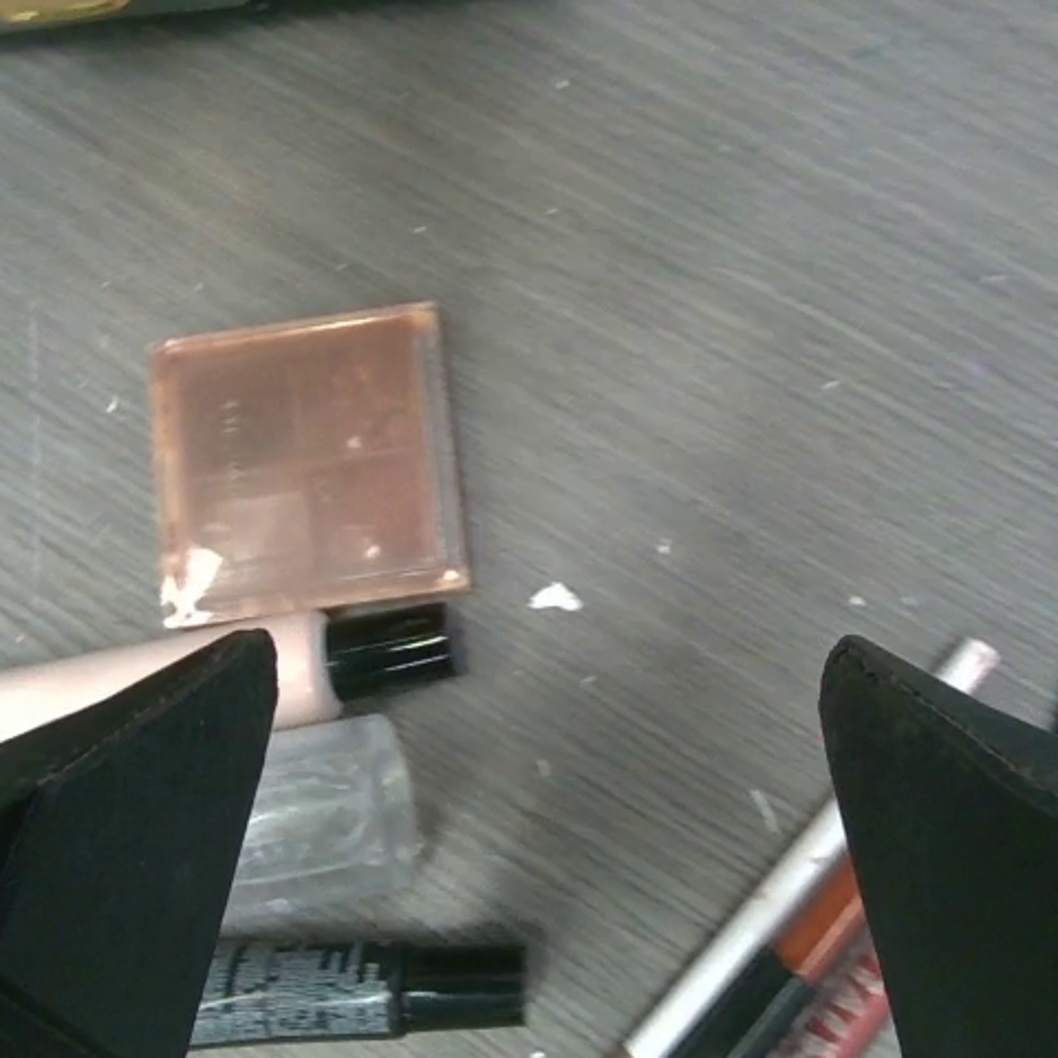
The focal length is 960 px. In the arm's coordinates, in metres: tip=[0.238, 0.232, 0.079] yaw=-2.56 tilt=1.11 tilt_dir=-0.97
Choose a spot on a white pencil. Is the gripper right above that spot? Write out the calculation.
White pencil: pixel (814, 854)
Where the gripper would land: (556, 690)
Gap right in the picture ≈ 0.053 m
Gap up in the picture ≈ -0.035 m
Picture right, in the arm's axes = (cos(yaw), sin(yaw)) = (cos(-2.56), sin(-2.56)) = (-0.836, -0.549)
Picture up, in the arm's axes = (-sin(yaw), cos(yaw)) = (0.549, -0.836)
Move = gap right × picture right + gap up × picture up = 0.053 × (-0.836, -0.549) + (-0.035) × (0.549, -0.836) = (-0.064, 0.000) m
Goal = tip + move = (0.238, 0.232) + (-0.064, 0.000) = (0.174, 0.232) m
Distance to move = √((-0.064)² + 0.000²) = 0.064 m
Lined up (within 0.02 m)? 0.064 ≥ 0.02, so no
